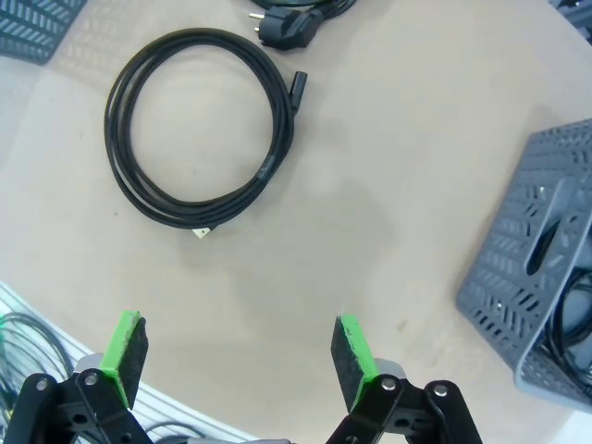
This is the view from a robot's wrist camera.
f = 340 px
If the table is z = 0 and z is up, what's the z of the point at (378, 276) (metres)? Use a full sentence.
Relative to the table, the height of the point at (378, 276) is 0.000 m.
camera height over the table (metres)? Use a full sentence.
The lens's height over the table is 0.280 m.
